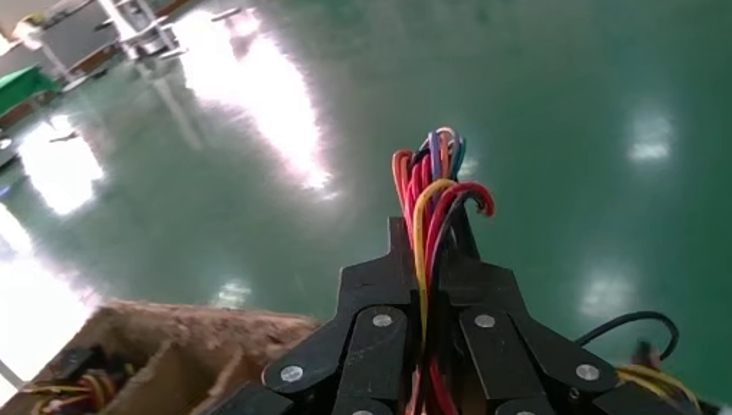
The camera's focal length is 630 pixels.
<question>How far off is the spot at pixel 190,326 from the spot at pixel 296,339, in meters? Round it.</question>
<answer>0.12 meters.</answer>
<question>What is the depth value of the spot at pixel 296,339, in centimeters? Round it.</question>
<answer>42 centimeters.</answer>
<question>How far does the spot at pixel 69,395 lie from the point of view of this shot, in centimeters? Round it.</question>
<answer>46 centimeters.</answer>
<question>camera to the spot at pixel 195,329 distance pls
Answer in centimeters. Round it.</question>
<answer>49 centimeters.</answer>
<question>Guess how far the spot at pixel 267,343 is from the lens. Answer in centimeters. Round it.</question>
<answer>44 centimeters.</answer>
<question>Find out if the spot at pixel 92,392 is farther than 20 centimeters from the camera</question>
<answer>Yes.</answer>
